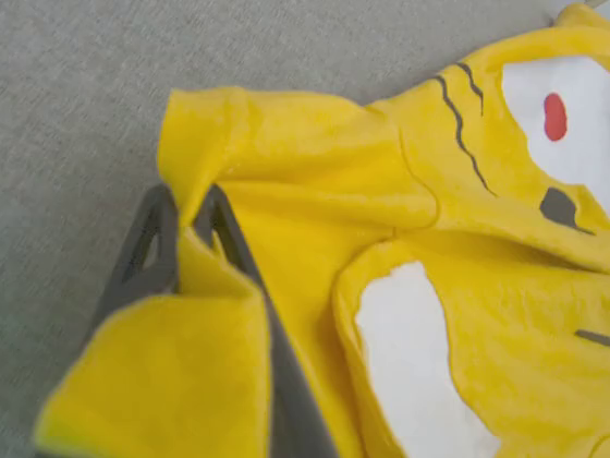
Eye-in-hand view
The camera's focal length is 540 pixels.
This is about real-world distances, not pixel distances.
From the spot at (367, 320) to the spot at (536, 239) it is 3.3 inches.
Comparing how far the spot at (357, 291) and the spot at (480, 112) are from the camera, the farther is the spot at (480, 112).
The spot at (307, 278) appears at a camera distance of 6.7 inches.
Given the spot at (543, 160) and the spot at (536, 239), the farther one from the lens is the spot at (543, 160).
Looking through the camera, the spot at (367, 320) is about 7.0 inches away.
